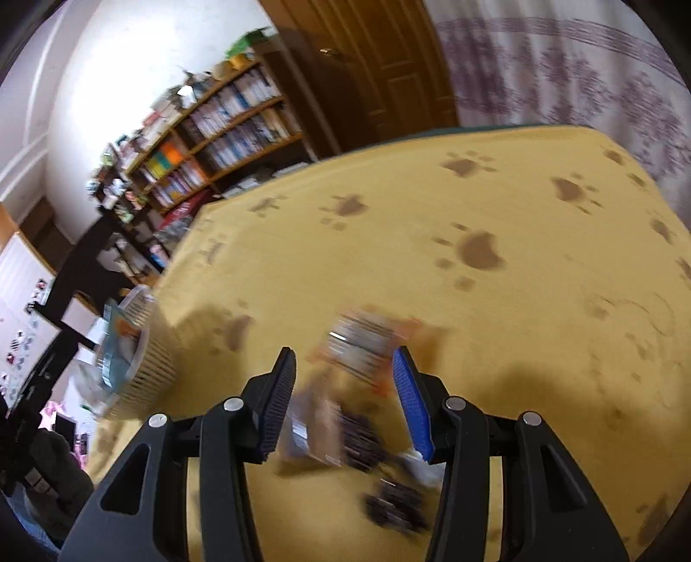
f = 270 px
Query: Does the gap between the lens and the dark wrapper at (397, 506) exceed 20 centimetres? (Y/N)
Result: N.
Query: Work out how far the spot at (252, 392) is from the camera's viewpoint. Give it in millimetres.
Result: Roughly 84 millimetres.
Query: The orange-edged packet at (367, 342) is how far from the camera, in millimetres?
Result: Roughly 171 millimetres.
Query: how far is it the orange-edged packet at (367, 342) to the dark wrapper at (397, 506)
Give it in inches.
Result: Roughly 4.3 inches.
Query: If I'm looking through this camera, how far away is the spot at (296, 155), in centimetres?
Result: Roughly 155.5 centimetres.
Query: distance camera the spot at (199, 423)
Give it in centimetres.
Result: Roughly 6.9 centimetres.
